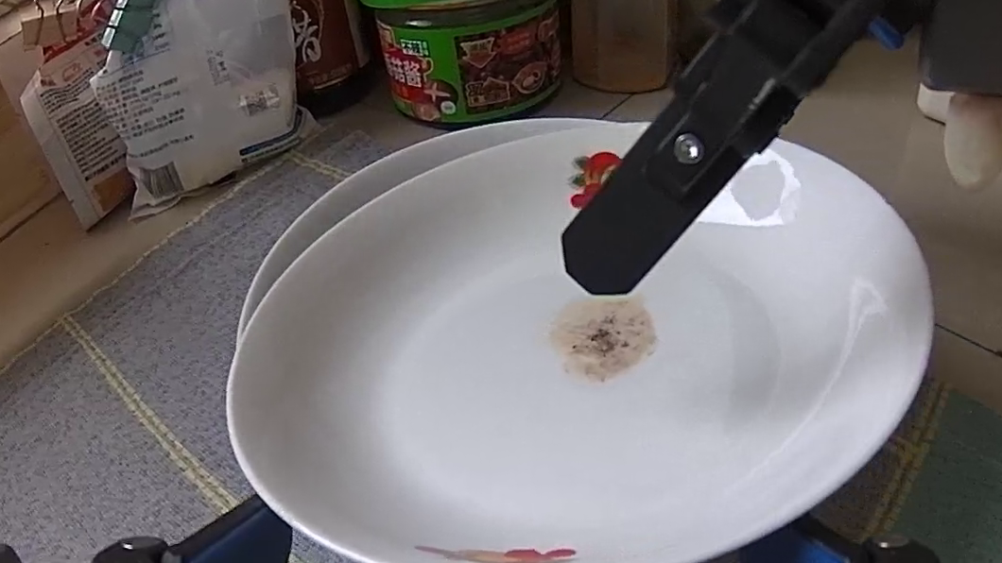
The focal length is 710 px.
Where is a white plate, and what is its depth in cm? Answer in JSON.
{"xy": [407, 410], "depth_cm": 17.2}
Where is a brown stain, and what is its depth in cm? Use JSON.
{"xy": [601, 337], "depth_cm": 18.7}
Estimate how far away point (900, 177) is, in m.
0.298
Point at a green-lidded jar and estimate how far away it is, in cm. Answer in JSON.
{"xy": [470, 30], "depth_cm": 31.0}
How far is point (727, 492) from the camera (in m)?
0.141
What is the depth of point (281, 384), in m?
0.161
